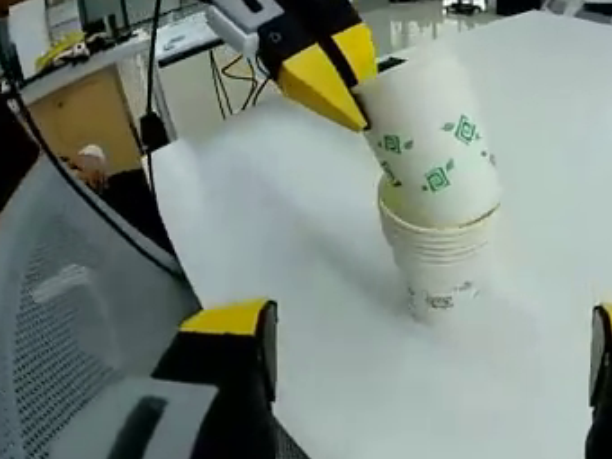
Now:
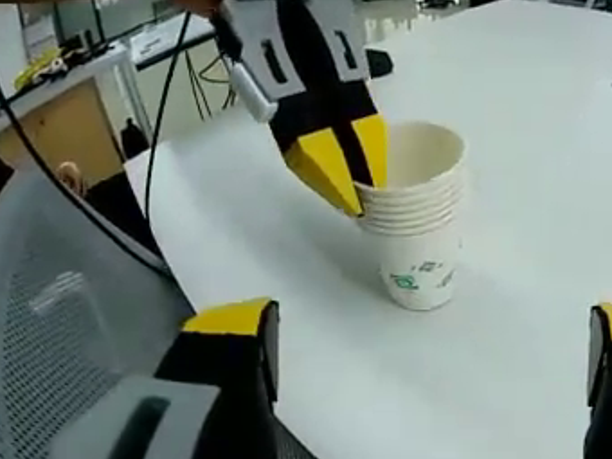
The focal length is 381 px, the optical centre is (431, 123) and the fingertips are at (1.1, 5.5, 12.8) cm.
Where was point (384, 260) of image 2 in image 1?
[399, 278]
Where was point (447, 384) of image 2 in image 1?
[453, 400]
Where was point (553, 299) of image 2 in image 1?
[567, 318]
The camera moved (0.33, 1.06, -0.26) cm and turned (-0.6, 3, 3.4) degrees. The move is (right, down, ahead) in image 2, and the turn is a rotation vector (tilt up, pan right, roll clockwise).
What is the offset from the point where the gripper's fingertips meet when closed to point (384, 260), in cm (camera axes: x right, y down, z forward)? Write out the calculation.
Match in image 1: (399, 278)
Lens distortion: too large to triangulate
Depth by eye ≈ 21.7 cm
Right of the camera ≈ -2.8 cm
Down from the camera ≈ 8.2 cm
From the fingertips = (right, down, depth) - fingertips = (-2.8, 8.2, 21.7) - (1.1, 5.5, 12.8) = (-3.9, 2.7, 8.9) cm
Would the fingertips close on that exact spot? no
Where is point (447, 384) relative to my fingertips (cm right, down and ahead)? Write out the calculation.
Match in image 1: (453, 400)
Lens distortion: too large to triangulate
Depth by eye ≈ 19.4 cm
Right of the camera ≈ 1.0 cm
Down from the camera ≈ 16.0 cm
From the fingertips = (right, down, depth) - fingertips = (1.0, 16.0, 19.4) - (1.1, 5.5, 12.8) = (-0.1, 10.5, 6.6) cm
Would the fingertips close on that exact spot? no
